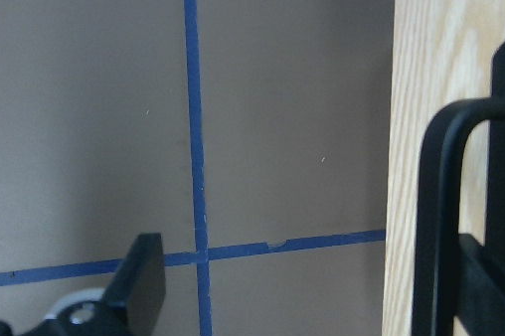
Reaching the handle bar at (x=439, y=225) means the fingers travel four centimetres right, two centimetres up and two centimetres back.
